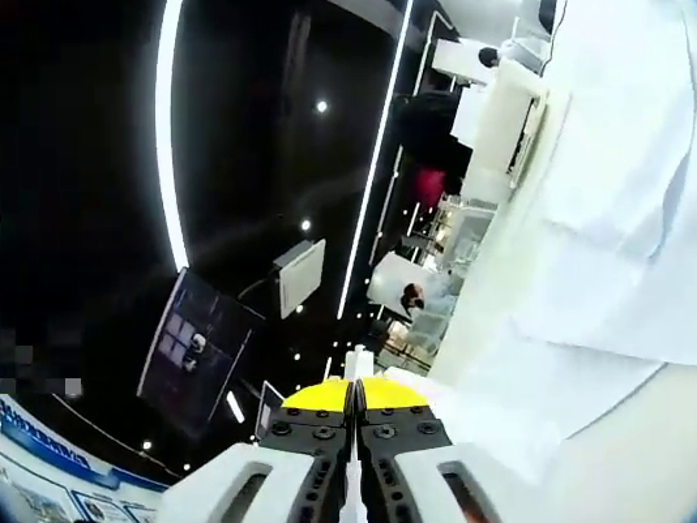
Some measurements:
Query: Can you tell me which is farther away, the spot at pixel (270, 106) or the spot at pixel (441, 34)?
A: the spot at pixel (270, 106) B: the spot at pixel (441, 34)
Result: B
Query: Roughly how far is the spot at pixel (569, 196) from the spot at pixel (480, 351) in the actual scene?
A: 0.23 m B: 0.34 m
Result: A
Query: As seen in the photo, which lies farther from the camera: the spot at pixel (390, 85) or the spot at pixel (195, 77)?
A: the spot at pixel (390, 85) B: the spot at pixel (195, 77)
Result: A
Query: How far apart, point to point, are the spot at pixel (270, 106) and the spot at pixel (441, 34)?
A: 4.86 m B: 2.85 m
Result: A
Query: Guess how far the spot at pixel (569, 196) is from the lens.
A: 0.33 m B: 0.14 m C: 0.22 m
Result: C
